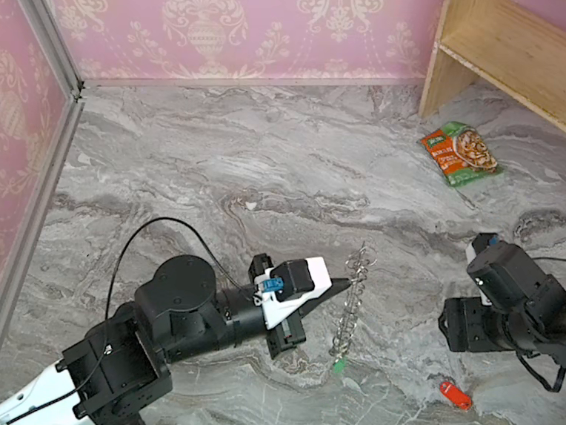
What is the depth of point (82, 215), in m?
1.021
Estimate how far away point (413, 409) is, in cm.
80.3
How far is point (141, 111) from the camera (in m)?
1.189
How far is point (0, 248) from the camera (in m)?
0.995
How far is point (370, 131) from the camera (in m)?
1.150
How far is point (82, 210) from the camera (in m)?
1.028
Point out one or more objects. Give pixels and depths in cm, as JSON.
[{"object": "green orange snack packet", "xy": [458, 151], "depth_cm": 110.3}]
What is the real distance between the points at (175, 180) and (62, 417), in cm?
61.8
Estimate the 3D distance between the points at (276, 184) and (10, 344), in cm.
51.0
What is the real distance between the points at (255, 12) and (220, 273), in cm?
73.1
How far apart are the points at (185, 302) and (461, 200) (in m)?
0.687
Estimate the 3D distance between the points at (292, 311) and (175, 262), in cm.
12.1
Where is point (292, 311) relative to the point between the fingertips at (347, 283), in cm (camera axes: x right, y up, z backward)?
-5.9, -0.2, 9.3
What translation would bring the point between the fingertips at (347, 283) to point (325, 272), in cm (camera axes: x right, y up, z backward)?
-2.8, 3.8, 10.1
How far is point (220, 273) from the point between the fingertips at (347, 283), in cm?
17.8
